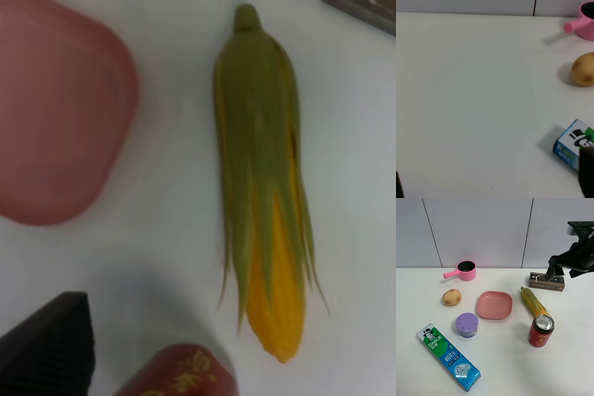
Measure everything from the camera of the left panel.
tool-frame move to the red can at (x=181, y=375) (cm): left 4.5; down 11.6; forward 11.4
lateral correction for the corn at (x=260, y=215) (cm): left 0.2
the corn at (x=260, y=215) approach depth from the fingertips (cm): 14.6
